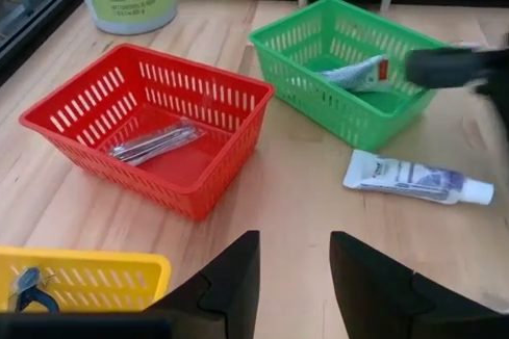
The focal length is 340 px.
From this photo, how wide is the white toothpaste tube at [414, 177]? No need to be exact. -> It measures about 24 mm.
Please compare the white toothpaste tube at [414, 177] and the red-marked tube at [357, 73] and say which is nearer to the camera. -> I'd say the white toothpaste tube.
